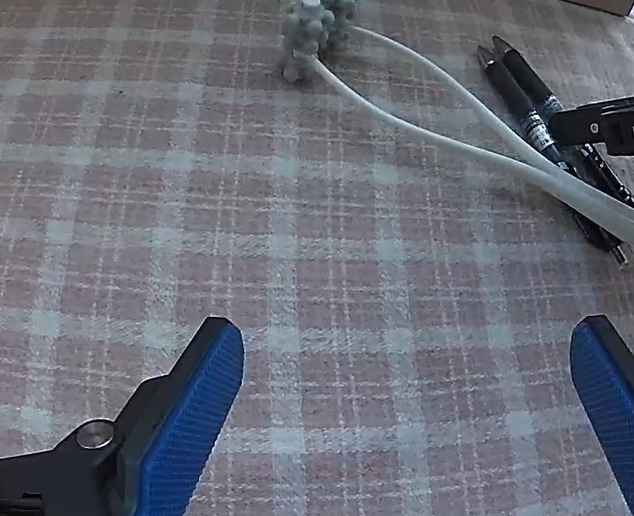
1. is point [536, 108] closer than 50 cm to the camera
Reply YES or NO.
YES.
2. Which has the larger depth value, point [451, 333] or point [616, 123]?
Point [451, 333], it's more distant.
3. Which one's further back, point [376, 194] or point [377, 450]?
That's point [376, 194].
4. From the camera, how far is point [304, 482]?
That's 18.5 cm.
